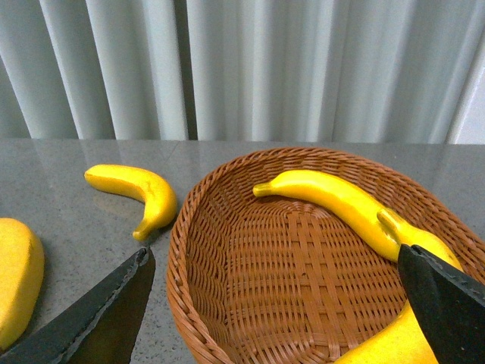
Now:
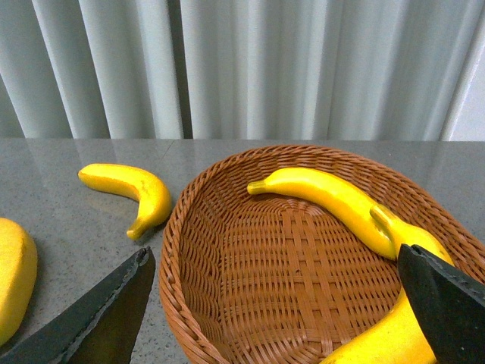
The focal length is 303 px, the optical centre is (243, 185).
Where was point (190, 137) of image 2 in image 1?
[195, 139]
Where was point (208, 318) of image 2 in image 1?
[214, 321]
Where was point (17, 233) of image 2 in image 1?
[24, 234]
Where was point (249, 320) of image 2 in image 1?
[256, 323]
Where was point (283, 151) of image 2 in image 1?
[288, 153]
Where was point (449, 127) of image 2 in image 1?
[455, 130]
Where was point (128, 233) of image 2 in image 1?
[134, 234]
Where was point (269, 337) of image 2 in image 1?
[276, 340]
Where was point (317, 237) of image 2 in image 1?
[323, 240]
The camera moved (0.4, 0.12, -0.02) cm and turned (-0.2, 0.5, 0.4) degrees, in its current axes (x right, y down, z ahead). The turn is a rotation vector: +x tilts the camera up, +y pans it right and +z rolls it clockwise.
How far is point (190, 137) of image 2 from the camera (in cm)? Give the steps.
Same point in image 1: (195, 139)
Lens distortion: small
Without the rotation = (195, 139) rotated by (0.2, -0.5, -0.4) degrees = (192, 138)
Shift in x = 192 - 190 = 2 px, too small to triangulate
Depth by eye ~ 65.8 cm
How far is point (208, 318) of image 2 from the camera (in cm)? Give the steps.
Same point in image 1: (214, 321)
Lens distortion: small
Without the rotation = (214, 321) rotated by (0.2, -0.5, -0.4) degrees = (212, 320)
Shift in x = 212 - 208 = 4 px, too small to triangulate
Depth by eye ~ 22.6 cm
